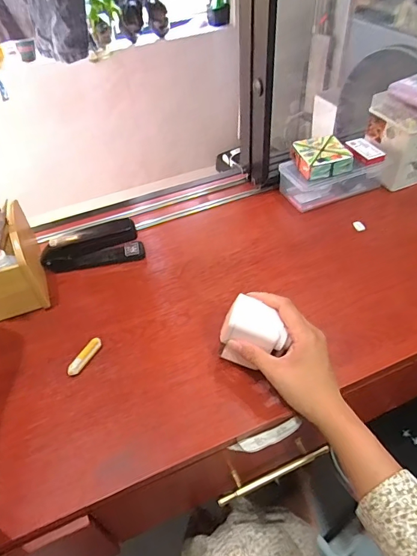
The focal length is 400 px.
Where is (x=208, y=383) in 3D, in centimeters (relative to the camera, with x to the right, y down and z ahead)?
(0.0, 13.0, 49.2)

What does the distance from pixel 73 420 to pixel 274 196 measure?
51.2 cm

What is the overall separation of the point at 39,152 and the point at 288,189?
156.1 centimetres

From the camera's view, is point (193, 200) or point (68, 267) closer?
point (68, 267)

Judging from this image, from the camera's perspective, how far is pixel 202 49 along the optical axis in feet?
6.43

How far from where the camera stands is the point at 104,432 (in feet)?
1.52

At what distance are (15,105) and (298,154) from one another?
1548 mm

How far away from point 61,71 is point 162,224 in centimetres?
140.5

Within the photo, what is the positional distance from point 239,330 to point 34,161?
1.79 metres

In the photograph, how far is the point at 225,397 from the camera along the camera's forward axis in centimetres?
48.1

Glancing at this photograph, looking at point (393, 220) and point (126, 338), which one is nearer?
point (126, 338)

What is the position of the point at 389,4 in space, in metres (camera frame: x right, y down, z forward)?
(0.529, -0.802, 1.172)

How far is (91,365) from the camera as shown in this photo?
0.52m

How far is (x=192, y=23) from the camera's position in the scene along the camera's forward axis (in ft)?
5.98

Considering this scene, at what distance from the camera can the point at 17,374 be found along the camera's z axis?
517 mm

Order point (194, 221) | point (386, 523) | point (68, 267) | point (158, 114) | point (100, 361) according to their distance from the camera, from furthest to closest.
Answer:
1. point (158, 114)
2. point (194, 221)
3. point (68, 267)
4. point (100, 361)
5. point (386, 523)

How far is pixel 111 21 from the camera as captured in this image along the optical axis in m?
1.67

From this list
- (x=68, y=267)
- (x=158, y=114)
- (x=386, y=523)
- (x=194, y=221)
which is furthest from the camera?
(x=158, y=114)

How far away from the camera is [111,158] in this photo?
204.6 centimetres

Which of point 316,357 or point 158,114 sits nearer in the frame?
point 316,357

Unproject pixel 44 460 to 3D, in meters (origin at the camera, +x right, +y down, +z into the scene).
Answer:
(-0.181, 0.201, 0.442)

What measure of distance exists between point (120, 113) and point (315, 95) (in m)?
0.98

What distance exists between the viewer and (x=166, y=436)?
457 millimetres
